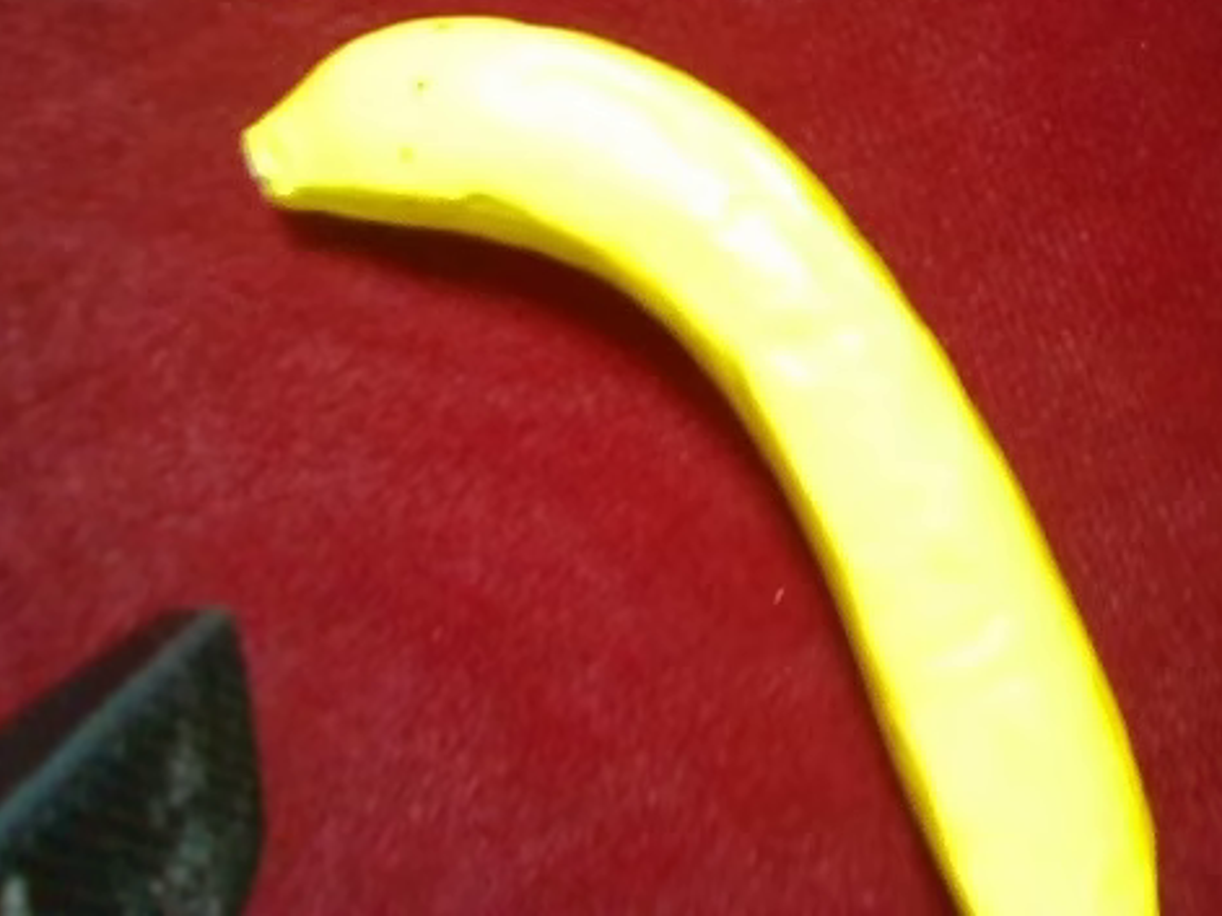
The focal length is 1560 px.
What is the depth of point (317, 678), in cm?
24.3
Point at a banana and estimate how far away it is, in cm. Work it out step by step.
Position in the image: (561, 144)
Edge pixels: (385, 28), (1146, 809)
Apparent size = sqrt((1146 - 385)**2 + (809 - 28)**2) = 1090 px
Physical size ~ 15.9 cm
Depth = focal length * physical size / apparent size = 1560 * 15.9 / 1090 = 22.8 cm
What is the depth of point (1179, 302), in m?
0.27
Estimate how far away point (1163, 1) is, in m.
0.28
